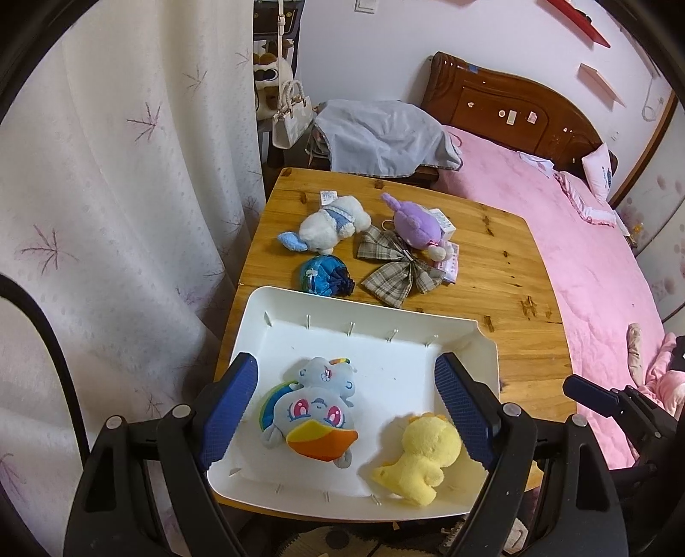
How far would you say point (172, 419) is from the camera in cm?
6.1

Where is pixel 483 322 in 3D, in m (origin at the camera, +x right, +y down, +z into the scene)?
(0.171, 0.044, 0.273)

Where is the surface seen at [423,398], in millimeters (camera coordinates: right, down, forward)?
(82, 112, 231)

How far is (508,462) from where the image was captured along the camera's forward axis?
0.152 feet

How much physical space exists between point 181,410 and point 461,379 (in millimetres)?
100

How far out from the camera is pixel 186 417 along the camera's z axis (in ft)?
0.21

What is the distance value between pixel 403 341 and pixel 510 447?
20.5cm

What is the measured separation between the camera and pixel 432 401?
229mm

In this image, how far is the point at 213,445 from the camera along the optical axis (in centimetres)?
6.2

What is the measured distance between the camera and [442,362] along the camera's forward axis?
0.328 feet

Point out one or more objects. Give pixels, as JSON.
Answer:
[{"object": "table", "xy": [514, 274]}, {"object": "white tray", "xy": [368, 317]}, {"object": "pony plush", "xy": [311, 414]}, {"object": "duck", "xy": [422, 454]}]

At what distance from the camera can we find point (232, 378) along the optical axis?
86 millimetres

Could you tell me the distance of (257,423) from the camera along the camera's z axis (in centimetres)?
20.5
